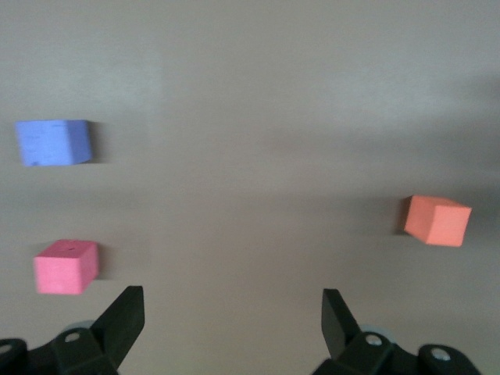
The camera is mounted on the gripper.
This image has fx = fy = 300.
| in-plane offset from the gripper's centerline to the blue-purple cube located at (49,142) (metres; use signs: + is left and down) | [0.25, -0.10] |
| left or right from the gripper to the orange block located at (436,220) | right |
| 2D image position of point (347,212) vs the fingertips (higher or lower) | higher |
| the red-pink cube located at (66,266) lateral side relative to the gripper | left |
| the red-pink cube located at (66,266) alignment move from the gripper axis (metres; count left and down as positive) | [0.26, 0.07] |
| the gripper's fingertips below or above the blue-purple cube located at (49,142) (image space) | below |
